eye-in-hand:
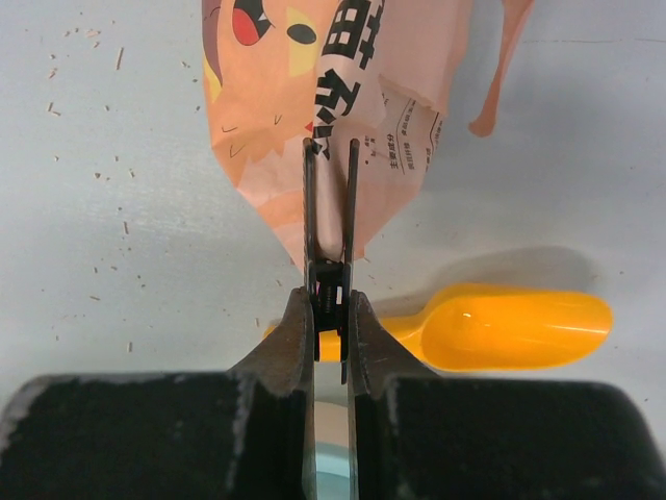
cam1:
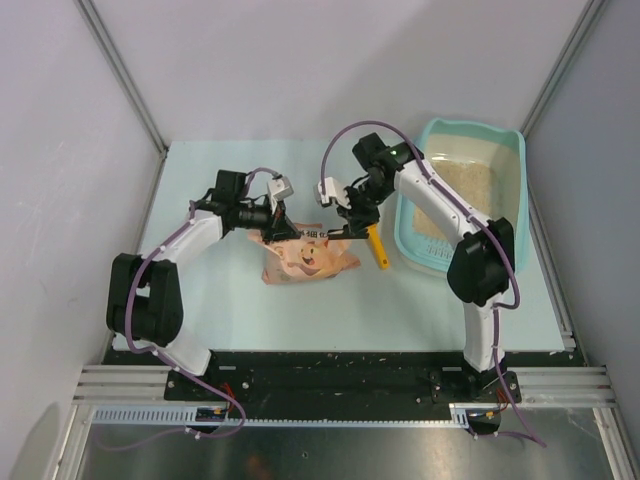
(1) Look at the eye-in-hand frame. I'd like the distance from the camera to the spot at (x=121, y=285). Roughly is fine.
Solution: approximately 30 cm
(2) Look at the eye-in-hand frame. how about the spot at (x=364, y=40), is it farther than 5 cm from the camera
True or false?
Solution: true
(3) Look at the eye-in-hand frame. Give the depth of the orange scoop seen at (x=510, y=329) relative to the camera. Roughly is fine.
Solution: approximately 28 cm
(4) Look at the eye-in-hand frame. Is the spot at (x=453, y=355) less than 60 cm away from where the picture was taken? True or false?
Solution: true
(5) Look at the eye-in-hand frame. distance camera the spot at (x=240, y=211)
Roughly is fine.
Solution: approximately 29 cm
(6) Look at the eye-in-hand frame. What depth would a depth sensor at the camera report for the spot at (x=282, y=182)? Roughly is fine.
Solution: approximately 18 cm
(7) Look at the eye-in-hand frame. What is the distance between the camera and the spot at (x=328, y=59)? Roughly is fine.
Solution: approximately 12 cm
